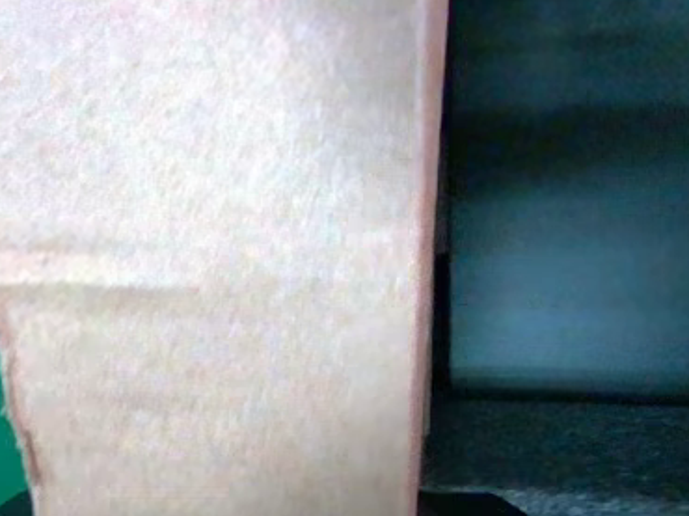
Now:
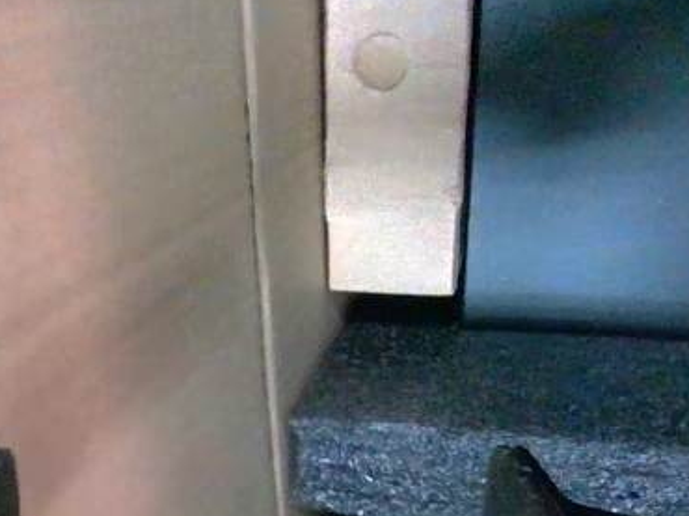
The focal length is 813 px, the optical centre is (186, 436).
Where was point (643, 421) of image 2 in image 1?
[609, 475]
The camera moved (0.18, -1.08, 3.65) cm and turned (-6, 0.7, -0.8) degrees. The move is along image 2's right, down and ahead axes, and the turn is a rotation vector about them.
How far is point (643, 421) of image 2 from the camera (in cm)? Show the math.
In image 1: (609, 475)
Lens distortion: small
Corrected for the turn = (609, 475) rotated by (6, -0.7, 0.8) degrees = (597, 396)
Disparity in x = 597 - 643 = -46 px
Pixels from centre = 597 - 186 = 411 px
Depth = (focal length * move right - pixels from centre * move ahead) / disparity = (813 * 0.18 - 411 * 3.65) / (-46) = (146.34 - 1500.15) / (-46) = -1353.81 / (-46) = 29.4 cm
